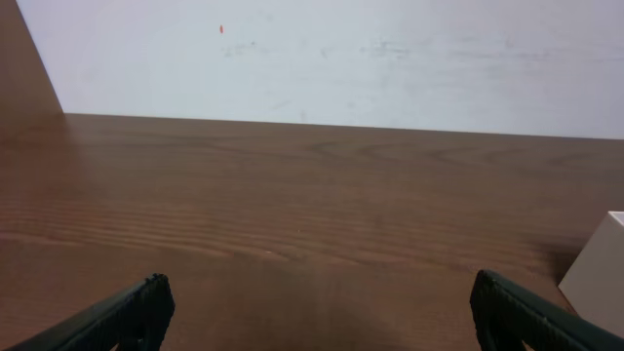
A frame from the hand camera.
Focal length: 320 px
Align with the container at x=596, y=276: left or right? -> right
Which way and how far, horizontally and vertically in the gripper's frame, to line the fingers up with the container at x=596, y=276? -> 9.1 inches right / 4.5 inches down
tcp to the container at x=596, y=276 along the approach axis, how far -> around 4.9 inches
